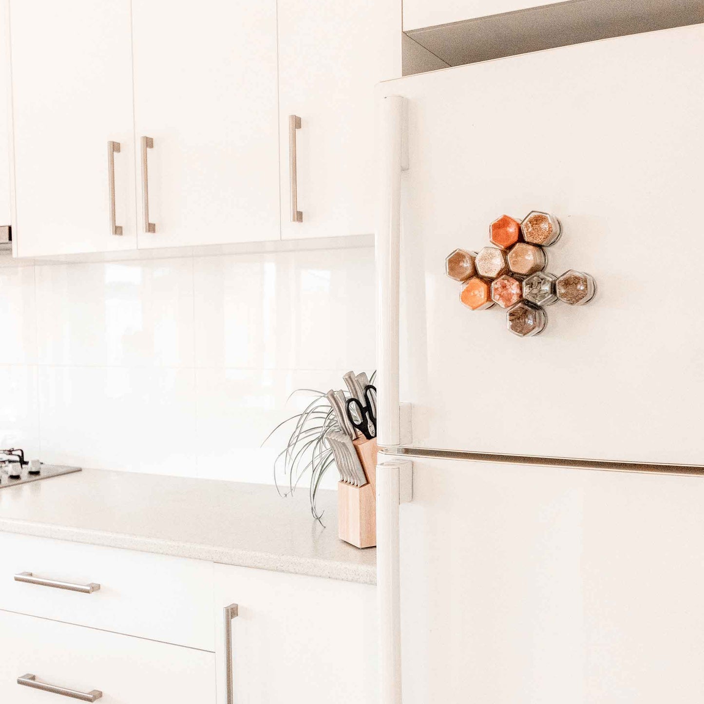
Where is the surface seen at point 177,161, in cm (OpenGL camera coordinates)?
(-41, 45, -173)

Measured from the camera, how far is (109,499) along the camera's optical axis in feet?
6.14

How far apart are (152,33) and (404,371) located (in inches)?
45.2

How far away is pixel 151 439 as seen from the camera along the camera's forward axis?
2.18 metres

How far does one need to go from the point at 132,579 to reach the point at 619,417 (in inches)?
41.5

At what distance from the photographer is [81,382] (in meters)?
2.30

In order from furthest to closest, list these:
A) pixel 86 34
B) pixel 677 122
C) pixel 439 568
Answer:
pixel 86 34
pixel 439 568
pixel 677 122

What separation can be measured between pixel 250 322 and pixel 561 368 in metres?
1.16

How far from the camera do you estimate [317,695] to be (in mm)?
1361

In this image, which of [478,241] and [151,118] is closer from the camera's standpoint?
[478,241]

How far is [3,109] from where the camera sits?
2.00 metres

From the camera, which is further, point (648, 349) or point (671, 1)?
point (671, 1)

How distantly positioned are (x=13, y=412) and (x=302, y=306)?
1.15 m

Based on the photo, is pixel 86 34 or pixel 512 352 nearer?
pixel 512 352

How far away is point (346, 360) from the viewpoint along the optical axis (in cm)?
190

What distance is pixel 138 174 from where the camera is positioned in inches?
70.0

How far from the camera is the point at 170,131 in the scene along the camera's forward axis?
1.74 m

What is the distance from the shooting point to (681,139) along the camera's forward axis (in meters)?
0.94

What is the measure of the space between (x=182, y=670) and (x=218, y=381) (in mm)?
818

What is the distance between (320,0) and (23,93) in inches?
35.3

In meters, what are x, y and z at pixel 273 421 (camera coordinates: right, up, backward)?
(-0.21, -0.19, -2.00)

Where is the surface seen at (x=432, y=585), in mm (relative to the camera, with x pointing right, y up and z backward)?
(122, -353, -1112)

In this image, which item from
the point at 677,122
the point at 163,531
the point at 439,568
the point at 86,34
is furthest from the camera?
the point at 86,34
